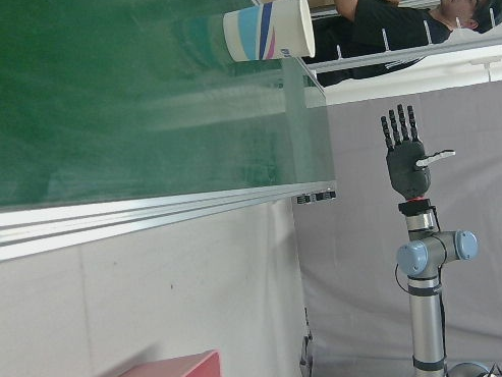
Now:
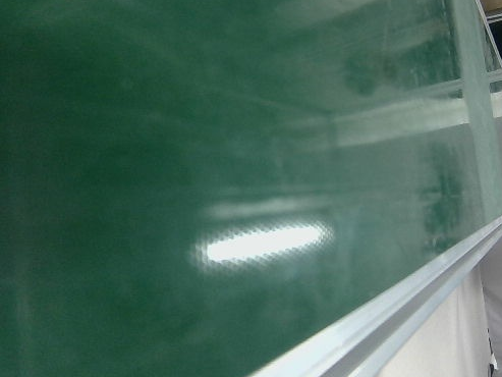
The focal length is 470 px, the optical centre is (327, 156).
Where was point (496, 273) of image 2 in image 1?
[311, 252]
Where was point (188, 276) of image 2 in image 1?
out of view
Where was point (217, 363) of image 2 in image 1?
out of view
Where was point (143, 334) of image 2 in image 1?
out of view
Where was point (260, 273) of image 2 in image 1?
out of view
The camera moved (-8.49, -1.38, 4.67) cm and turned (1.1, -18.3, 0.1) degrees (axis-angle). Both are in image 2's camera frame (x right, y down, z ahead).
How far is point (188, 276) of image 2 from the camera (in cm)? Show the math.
In image 1: out of view, so can't triangulate
Depth ≈ 6.5 cm
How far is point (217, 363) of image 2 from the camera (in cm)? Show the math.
In image 1: out of view, so can't triangulate
Depth ≈ 6.8 cm
